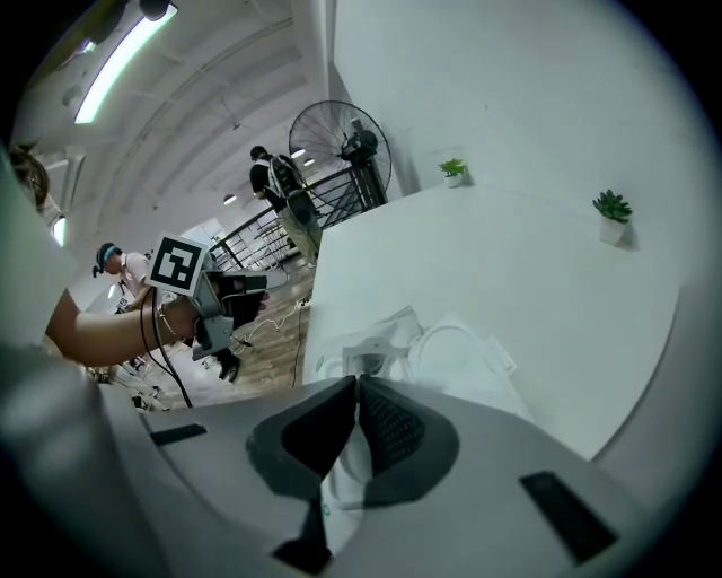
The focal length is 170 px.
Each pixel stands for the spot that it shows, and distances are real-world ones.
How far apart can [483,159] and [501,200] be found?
183 mm

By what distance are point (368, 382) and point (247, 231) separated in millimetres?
3758

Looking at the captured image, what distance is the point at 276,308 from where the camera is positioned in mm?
1798

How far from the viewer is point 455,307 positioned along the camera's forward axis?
183 mm

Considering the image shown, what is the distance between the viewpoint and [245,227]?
276.3cm

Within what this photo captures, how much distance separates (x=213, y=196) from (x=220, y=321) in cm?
580.0

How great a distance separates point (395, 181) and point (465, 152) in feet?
3.023

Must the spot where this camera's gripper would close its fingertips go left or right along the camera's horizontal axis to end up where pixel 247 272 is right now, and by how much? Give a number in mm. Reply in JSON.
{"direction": "left", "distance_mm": 155}

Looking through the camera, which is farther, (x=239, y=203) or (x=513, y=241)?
(x=239, y=203)

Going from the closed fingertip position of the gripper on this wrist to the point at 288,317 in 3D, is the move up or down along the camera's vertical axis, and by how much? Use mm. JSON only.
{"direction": "down", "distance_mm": 192}

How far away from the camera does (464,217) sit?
0.336m

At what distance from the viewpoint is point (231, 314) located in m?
0.228

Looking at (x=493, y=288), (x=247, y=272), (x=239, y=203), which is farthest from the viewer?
(x=239, y=203)

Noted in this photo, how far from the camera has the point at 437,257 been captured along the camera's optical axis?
26.5cm

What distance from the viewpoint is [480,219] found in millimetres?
306

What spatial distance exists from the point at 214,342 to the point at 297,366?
1.069m

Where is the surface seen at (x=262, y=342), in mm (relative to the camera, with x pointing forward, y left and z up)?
(1453, 940, -470)

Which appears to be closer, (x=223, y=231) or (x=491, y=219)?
(x=491, y=219)

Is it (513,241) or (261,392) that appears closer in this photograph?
(513,241)

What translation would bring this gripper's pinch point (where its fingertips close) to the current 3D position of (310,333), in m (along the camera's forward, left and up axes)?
(0.136, 0.068, -0.007)

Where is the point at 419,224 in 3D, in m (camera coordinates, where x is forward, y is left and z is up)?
(0.388, -0.140, 0.168)

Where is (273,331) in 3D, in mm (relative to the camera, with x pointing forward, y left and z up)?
(1518, 847, -369)

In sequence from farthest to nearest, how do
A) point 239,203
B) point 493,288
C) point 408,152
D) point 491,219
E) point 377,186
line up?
point 239,203, point 377,186, point 408,152, point 491,219, point 493,288

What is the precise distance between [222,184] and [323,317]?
18.941 feet

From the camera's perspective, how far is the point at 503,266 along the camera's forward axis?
19.5 centimetres

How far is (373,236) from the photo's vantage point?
0.428 meters

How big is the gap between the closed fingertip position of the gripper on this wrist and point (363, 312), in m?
0.134
